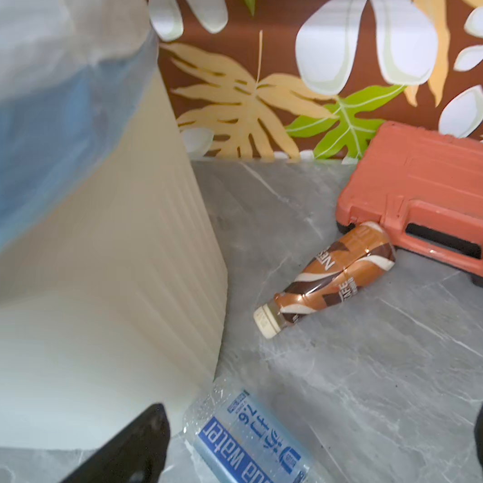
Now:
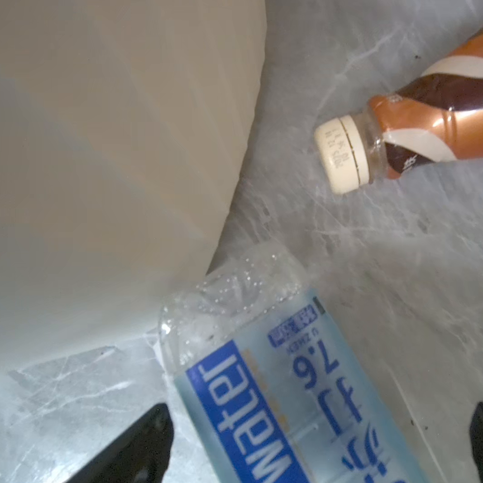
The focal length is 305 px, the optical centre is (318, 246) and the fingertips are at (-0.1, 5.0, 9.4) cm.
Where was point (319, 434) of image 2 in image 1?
[252, 439]
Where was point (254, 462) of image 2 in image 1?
[230, 459]
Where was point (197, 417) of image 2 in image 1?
[205, 449]
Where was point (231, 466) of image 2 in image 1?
[220, 463]
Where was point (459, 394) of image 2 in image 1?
[343, 424]
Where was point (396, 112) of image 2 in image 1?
[283, 299]
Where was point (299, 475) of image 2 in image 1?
[248, 458]
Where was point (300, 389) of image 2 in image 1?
[243, 425]
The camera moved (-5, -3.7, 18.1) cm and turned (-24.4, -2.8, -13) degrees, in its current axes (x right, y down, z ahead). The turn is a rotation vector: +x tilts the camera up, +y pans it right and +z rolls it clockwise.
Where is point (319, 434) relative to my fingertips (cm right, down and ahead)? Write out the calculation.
Same point in image 1: (252, 439)
Lens distortion: small, but non-square pixels can throw off triangulation
Depth ≈ 9.0 cm
Right of the camera ≈ 0.0 cm
Down from the camera ≈ 5.2 cm
From the fingertips = (right, down, depth) − fingertips = (0.0, 5.2, 9.0) − (-0.1, 5.0, 9.4) = (0.1, 0.2, -0.4) cm
Would the fingertips close on that exact spot? yes
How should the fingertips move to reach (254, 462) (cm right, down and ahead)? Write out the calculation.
Same point in image 1: (230, 459)
Lens distortion: small, but non-square pixels can throw off triangulation
Depth ≈ 8.6 cm
Right of the camera ≈ -1.8 cm
Down from the camera ≈ 5.7 cm
From the fingertips = (right, down, depth) − fingertips = (-1.8, 5.7, 8.6) − (-0.1, 5.0, 9.4) = (-1.7, 0.7, -0.8) cm
Would the fingertips close on that exact spot? yes
